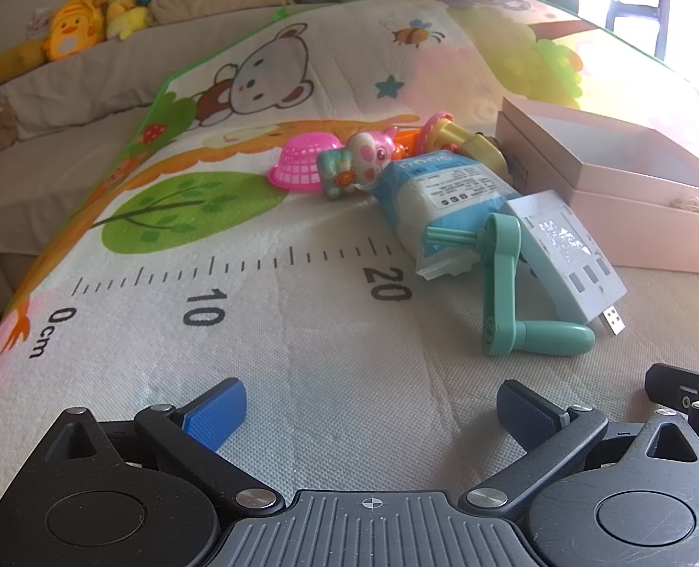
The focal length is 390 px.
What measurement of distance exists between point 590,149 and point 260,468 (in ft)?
1.403

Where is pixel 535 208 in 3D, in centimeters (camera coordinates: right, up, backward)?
(10.1, 4.1, -19.3)

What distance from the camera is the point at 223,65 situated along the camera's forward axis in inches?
27.09

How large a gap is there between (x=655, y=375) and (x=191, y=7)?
4.497ft

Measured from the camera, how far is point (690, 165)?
26.3 centimetres

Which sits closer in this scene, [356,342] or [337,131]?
[356,342]

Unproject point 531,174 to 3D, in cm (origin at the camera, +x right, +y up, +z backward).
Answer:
(13.5, 8.2, -26.2)

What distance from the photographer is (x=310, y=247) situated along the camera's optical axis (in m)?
0.245

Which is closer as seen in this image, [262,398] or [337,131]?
[262,398]

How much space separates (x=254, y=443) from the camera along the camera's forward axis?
138 mm

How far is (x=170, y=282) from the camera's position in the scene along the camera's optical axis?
219 mm

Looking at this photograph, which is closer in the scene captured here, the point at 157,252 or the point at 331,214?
the point at 157,252

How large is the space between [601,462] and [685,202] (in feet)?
0.714

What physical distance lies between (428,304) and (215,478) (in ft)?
0.501

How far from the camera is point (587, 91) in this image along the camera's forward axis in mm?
445

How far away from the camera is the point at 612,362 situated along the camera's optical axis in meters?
0.161

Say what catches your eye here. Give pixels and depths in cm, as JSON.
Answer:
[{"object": "mat", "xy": [265, 311], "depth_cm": 19.8}, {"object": "white USB hub", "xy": [569, 253], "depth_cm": 18.2}, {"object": "pink toy basket", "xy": [304, 162], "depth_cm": 30.8}, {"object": "blue-and-white tissue pack", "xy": [443, 191], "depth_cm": 21.3}, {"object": "pink cow toy", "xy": [362, 162], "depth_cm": 27.3}, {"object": "teal crank handle", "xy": [506, 285], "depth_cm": 16.6}]

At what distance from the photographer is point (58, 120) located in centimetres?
106.3
